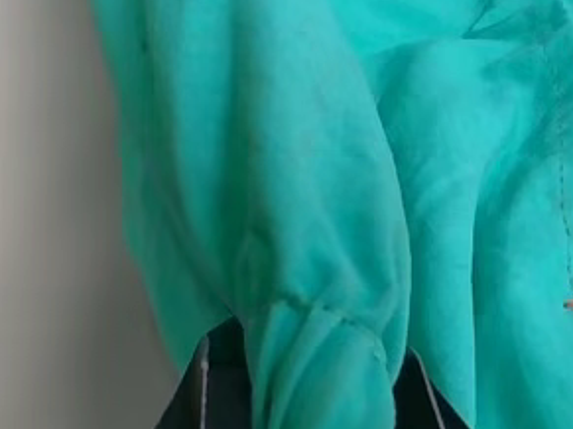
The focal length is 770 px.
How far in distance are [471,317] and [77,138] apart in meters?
0.12

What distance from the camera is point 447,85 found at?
0.527ft

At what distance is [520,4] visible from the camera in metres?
0.19

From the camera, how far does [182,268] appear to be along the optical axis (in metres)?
0.11

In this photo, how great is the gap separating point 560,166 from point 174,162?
0.273ft

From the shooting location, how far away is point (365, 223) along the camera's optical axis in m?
0.08

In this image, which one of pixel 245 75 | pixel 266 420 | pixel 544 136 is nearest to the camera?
pixel 266 420

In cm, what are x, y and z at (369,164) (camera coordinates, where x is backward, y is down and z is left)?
(-9.1, -0.6, -1.0)

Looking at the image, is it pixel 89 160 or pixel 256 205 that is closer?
pixel 256 205

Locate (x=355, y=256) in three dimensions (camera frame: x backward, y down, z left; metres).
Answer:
(-0.078, 0.004, -0.007)

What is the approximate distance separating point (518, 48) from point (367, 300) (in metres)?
0.13

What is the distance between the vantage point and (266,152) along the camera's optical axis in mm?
89

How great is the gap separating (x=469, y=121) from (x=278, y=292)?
0.09 meters

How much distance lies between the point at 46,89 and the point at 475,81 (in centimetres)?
10.7

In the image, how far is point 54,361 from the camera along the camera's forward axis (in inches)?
6.04

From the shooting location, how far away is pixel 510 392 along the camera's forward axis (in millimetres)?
112

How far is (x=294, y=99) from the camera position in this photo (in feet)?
0.32

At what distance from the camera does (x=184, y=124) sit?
4.00 inches

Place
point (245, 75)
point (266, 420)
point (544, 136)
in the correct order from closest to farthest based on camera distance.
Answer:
point (266, 420) < point (245, 75) < point (544, 136)

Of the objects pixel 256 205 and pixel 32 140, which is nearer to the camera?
pixel 256 205

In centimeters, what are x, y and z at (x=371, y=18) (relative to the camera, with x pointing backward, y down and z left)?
(-18.6, -4.6, -2.0)

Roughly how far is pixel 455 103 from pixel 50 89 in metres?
0.10

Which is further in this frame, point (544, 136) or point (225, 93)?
point (544, 136)
